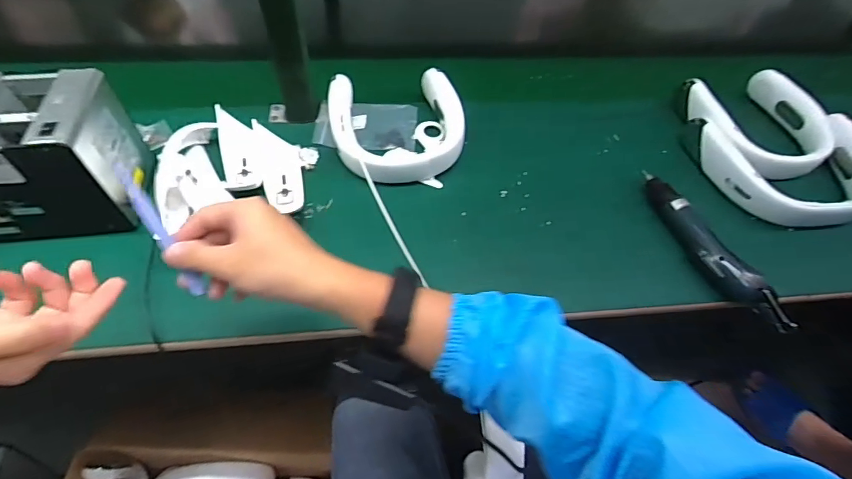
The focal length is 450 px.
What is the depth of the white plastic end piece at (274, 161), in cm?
61.4
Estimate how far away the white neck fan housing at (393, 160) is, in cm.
65.6
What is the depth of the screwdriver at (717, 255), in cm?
57.1
